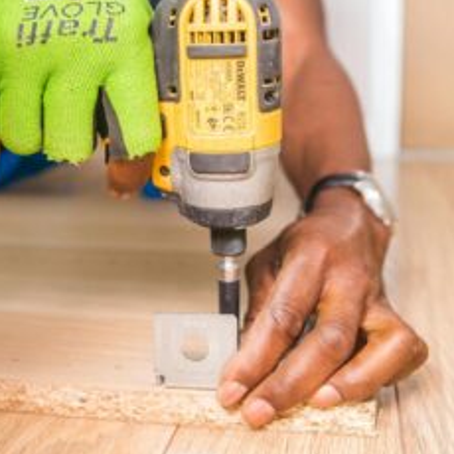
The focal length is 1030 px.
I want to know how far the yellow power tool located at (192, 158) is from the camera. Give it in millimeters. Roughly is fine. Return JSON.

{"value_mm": 523}

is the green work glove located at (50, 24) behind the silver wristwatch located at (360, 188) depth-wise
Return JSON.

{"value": false}

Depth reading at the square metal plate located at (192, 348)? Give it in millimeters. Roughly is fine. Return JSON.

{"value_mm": 551}

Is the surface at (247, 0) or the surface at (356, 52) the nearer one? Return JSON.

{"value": "surface at (247, 0)"}

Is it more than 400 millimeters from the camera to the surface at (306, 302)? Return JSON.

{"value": true}

